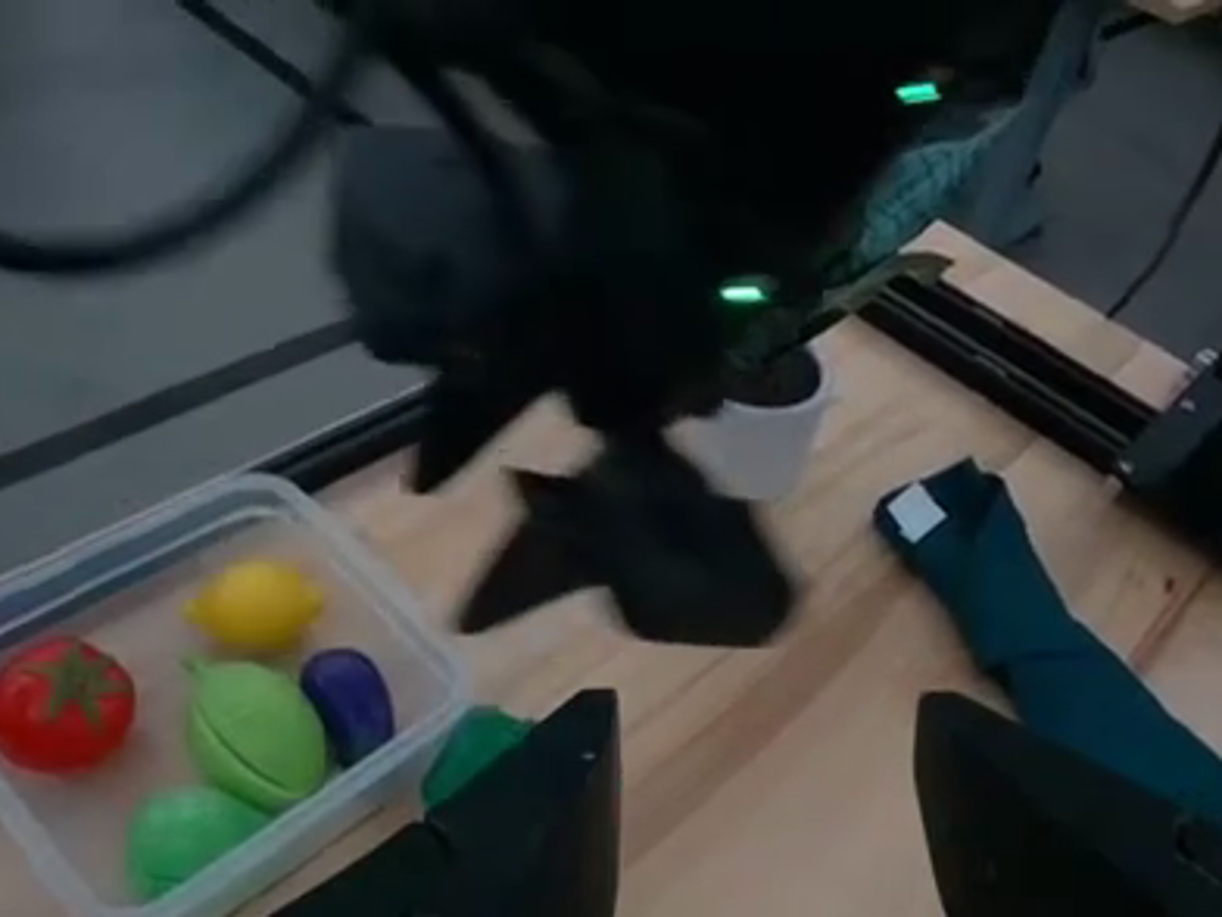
Horizontal centring requires the red tomato @ (x=60, y=690) to move toward the right.
To reach the yellow lemon, the white pot @ (x=752, y=441) would have to move horizontally in the image, toward the left.
the on-screen vertical direction for getting the red tomato @ (x=60, y=690) to the white pot @ (x=752, y=441) is up
In this shot, the vertical image direction of the white pot @ (x=752, y=441) with respect to the yellow lemon is up.
